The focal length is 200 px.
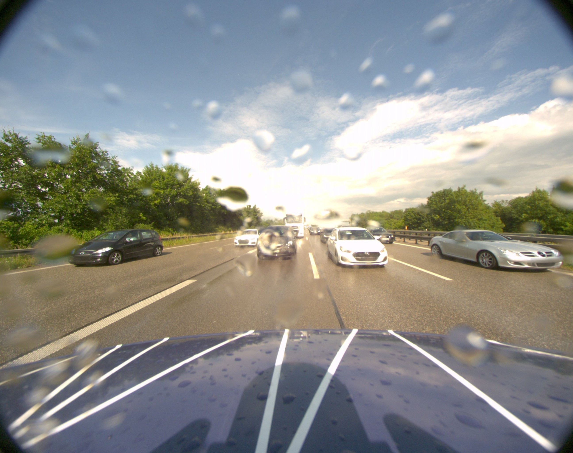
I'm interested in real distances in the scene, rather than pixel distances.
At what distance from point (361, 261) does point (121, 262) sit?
10226 millimetres

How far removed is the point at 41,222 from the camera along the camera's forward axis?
13.6 meters

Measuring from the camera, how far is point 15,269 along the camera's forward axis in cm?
860

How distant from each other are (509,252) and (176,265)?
41.0ft

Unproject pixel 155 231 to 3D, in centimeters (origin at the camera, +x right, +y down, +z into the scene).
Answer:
(-1341, 27, 2044)

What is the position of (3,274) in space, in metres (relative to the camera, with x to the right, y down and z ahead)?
(-11.48, 1.84, 8.13)

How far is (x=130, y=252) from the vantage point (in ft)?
31.0

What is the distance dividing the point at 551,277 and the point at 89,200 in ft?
80.0

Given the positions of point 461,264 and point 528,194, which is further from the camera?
point 528,194

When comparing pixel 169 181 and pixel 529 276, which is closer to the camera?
pixel 529 276

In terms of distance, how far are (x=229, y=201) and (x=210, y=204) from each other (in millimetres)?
3918

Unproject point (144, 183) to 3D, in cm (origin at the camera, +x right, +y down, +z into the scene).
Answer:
(-1590, -501, 2230)

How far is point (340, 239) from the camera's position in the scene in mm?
9512

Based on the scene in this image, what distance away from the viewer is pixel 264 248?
29.6ft

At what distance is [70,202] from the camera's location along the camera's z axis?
14.7 m

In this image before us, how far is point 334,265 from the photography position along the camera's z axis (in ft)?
27.1

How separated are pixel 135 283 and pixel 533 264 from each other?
12.2 m

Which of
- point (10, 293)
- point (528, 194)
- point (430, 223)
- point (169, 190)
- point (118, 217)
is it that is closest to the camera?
point (10, 293)

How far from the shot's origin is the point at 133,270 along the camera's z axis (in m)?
8.18

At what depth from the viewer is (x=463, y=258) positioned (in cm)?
763

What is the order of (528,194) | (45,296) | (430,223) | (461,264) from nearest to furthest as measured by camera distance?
(45,296) → (461,264) → (528,194) → (430,223)

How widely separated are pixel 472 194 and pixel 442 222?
1187cm
